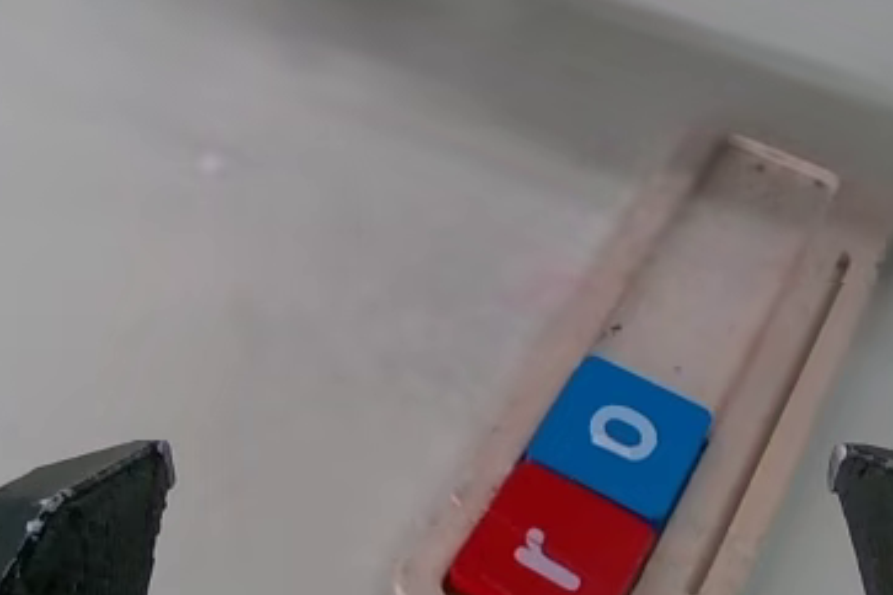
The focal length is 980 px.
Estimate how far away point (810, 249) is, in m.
0.241
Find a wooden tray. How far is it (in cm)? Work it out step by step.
Position in the image: (763, 340)
Opposite edges: (532, 348), (786, 488)
Size in pixels = √((786 - 532)² + (488 - 348)²) = 290 px
Physical size ≈ 6.2 cm
Depth = focal length · physical size / size in pixels = 980 · 6.2 / 290 = 21.0 cm
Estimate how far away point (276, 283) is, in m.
0.237
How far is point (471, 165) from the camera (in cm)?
25.9
